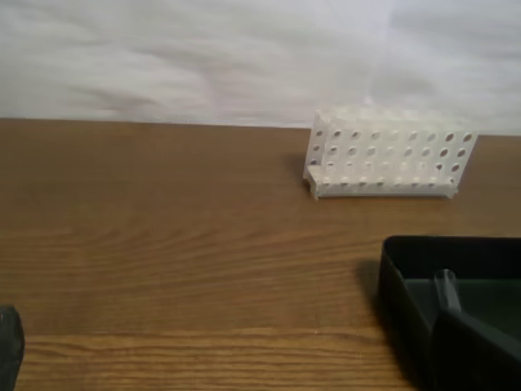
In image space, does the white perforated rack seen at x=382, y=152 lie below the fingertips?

No.

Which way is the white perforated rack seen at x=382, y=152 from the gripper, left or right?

Right for the white perforated rack seen at x=382, y=152.

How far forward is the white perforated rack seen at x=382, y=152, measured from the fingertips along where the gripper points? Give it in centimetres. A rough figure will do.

About 36 centimetres.

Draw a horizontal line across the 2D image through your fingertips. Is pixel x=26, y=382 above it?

No.

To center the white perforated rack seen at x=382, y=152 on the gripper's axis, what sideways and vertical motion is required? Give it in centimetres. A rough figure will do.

Shift 17 centimetres to the right and 11 centimetres down.

